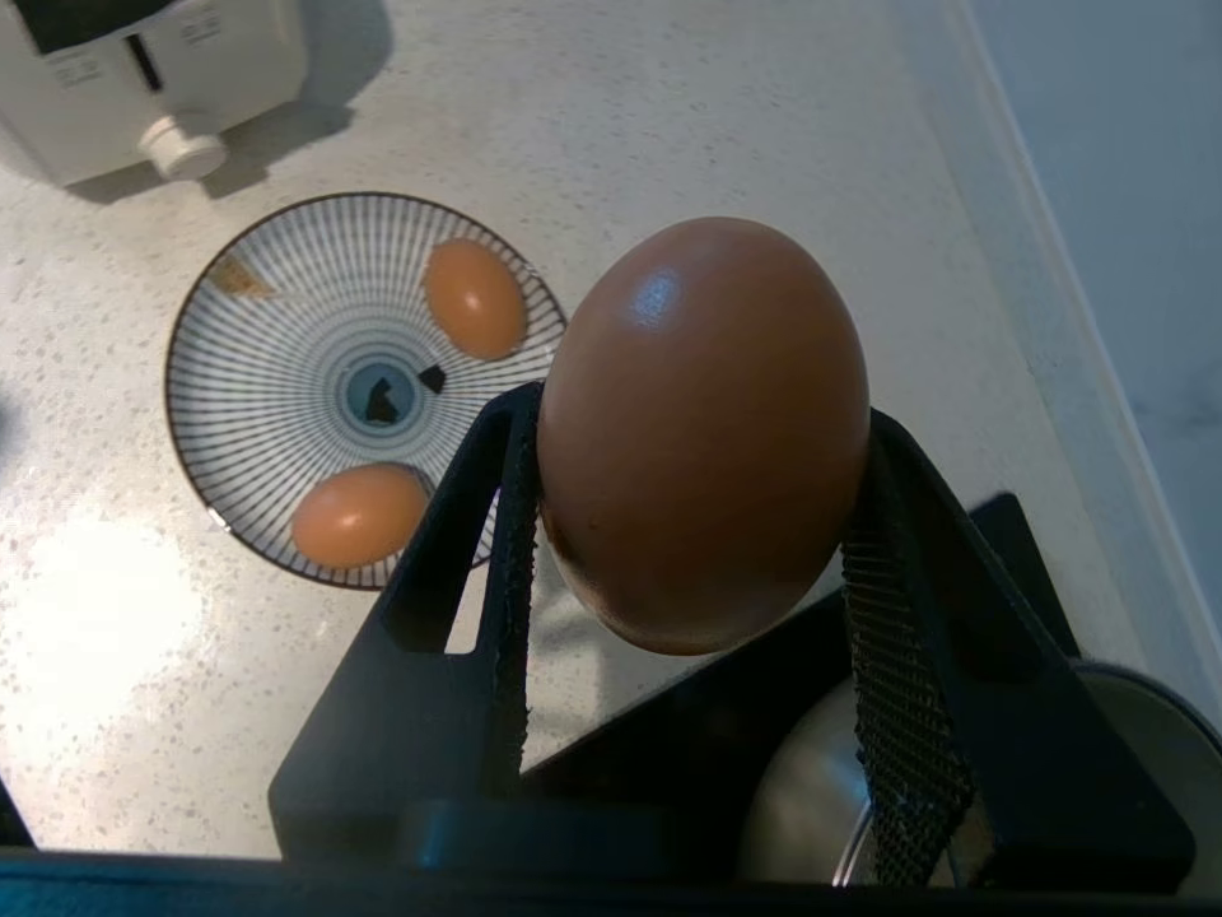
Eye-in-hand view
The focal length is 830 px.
I'm curious how wide the brown egg near [474, 297] is. Report lengths in centimeters. Format: JSON Answer: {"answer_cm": 3.9}
Estimate the physical length of the brown egg near [474, 297] from the picture. Report lengths in centimeters. Format: JSON Answer: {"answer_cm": 5.6}
